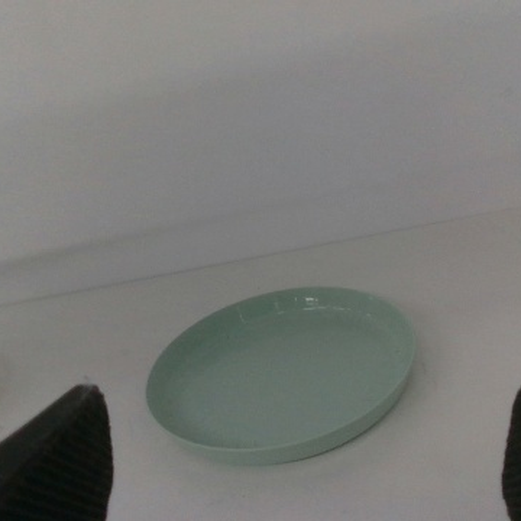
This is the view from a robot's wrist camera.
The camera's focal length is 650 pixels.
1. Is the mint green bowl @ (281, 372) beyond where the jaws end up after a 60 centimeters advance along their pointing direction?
no
